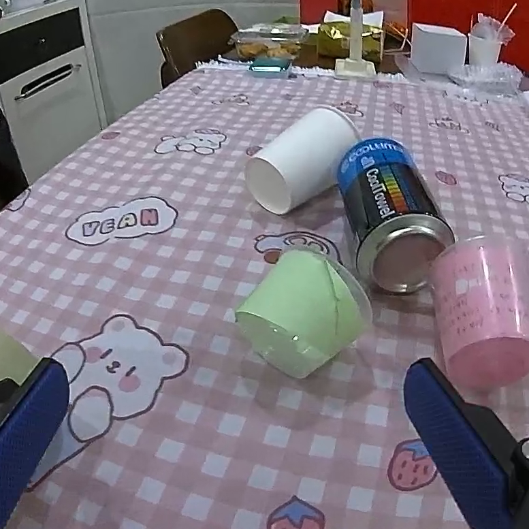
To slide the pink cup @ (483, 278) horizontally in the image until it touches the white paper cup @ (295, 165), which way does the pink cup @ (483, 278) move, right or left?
Left.

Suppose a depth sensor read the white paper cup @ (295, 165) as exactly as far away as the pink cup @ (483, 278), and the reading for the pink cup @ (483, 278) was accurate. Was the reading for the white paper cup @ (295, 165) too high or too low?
Too low.

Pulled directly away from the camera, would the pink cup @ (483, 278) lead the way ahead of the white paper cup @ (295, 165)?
No.

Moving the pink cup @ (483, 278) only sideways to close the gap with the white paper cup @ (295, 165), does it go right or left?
Left.

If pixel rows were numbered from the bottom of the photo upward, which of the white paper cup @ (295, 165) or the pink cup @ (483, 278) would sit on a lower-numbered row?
The pink cup.

